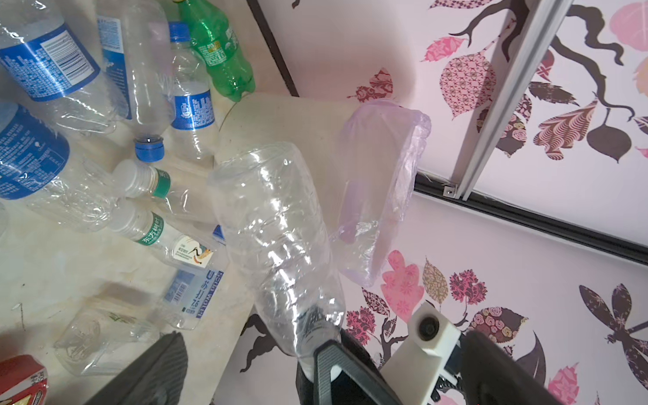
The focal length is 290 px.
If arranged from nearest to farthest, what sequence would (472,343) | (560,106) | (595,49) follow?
(472,343), (595,49), (560,106)

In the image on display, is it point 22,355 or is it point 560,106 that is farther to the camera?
point 560,106

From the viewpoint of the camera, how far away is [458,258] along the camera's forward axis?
0.79 m

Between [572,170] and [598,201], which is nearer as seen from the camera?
[572,170]

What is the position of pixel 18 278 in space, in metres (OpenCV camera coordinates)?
(-0.311, 0.071, 0.299)

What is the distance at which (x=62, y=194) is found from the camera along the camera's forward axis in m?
0.26

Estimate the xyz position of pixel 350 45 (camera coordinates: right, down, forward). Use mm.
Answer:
(49, -276, 533)

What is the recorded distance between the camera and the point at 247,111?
0.48 meters

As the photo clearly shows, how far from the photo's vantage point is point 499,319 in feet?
2.37

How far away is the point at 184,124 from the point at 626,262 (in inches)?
38.43

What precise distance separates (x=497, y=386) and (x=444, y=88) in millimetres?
546

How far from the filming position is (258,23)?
50.6cm

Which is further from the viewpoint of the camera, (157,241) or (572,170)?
(572,170)

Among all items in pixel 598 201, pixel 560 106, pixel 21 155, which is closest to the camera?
pixel 21 155

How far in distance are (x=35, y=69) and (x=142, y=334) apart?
32.3 cm

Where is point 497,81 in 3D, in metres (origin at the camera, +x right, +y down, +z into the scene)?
(0.282, -0.185, 0.469)

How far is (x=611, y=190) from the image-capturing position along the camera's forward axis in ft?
1.88

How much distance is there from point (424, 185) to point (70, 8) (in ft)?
2.61

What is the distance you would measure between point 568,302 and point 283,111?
0.77 meters

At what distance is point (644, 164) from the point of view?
0.48m

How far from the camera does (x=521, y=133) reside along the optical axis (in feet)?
1.79

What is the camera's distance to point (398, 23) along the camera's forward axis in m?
0.45

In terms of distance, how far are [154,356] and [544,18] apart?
444 millimetres
